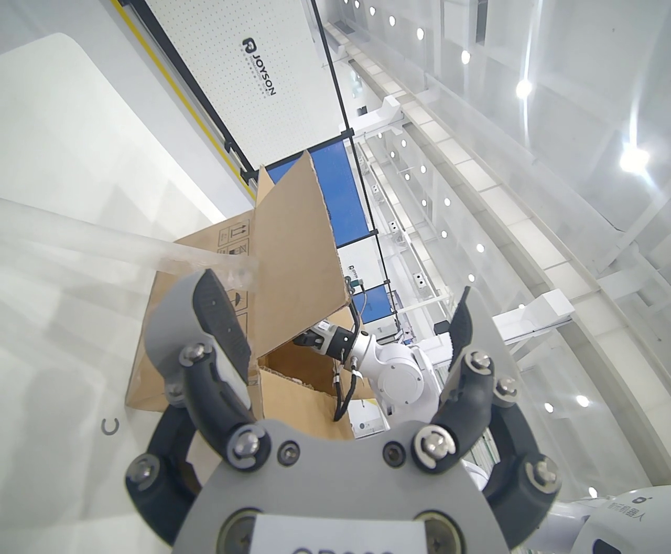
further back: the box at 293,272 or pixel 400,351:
pixel 400,351
